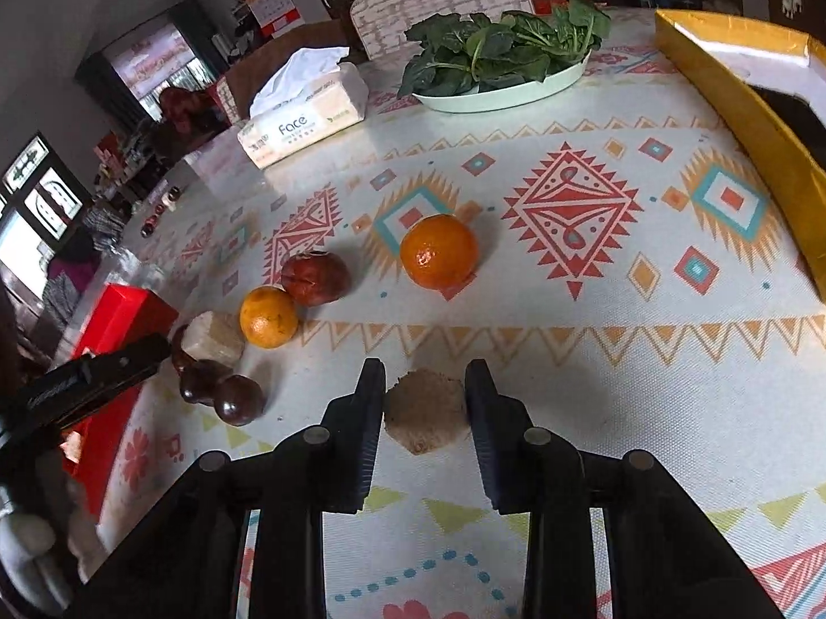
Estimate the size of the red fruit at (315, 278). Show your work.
Actual size ~ 2.9 cm
Edge pixels: (307, 250), (323, 304)
Size in pixels = sqrt((323 - 307)**2 + (304 - 250)**2) = 56 px
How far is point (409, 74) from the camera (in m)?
0.273
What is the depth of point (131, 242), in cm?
54.8
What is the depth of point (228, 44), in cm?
469.1
